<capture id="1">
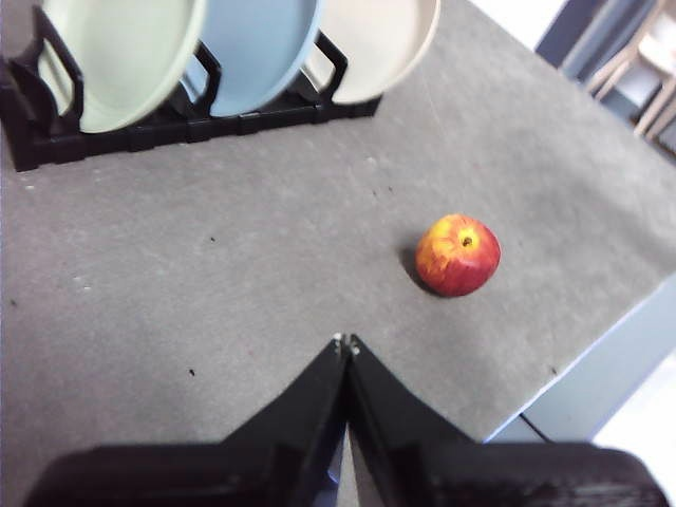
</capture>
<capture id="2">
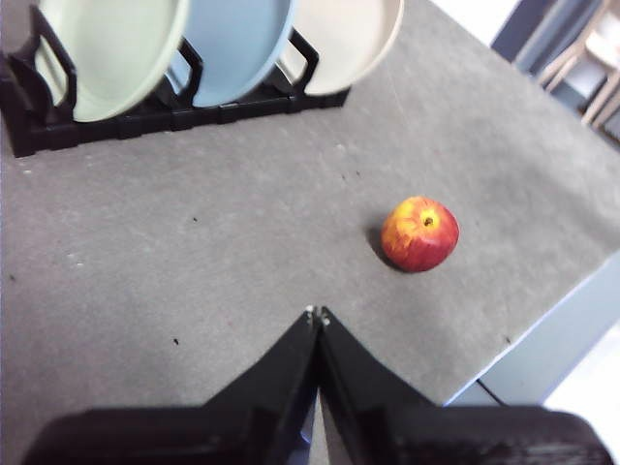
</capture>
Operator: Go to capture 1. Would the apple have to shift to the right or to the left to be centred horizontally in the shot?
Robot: Left
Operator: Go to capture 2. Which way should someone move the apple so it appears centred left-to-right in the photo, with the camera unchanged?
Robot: Left
